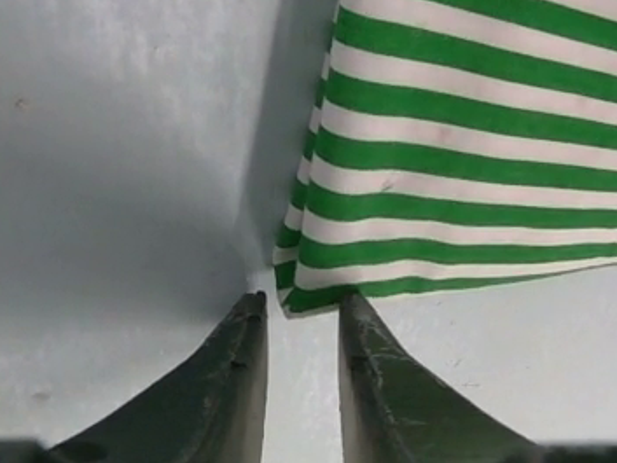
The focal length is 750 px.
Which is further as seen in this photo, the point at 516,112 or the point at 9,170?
the point at 516,112

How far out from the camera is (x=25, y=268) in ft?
0.39

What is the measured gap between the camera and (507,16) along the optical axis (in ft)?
0.45

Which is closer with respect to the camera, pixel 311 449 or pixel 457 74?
pixel 457 74

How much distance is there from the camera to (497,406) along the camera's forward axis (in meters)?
0.23

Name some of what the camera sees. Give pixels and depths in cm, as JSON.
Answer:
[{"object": "striped garment", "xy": [610, 58], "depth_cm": 15.8}]

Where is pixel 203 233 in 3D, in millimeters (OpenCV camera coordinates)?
(-19, 0, 136)

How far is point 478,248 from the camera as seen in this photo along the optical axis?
16.6 centimetres

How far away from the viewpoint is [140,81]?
0.375ft

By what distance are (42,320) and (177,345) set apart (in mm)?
29

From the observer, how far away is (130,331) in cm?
13.7

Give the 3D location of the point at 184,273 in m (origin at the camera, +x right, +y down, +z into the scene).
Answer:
(-0.023, 0.008, 0.138)

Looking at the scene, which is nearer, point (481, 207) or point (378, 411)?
point (378, 411)

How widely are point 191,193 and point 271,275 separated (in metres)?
0.03

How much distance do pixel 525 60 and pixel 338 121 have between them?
42mm

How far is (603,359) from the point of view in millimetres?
265

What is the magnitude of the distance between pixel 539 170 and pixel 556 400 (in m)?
0.12

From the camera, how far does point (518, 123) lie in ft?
0.50
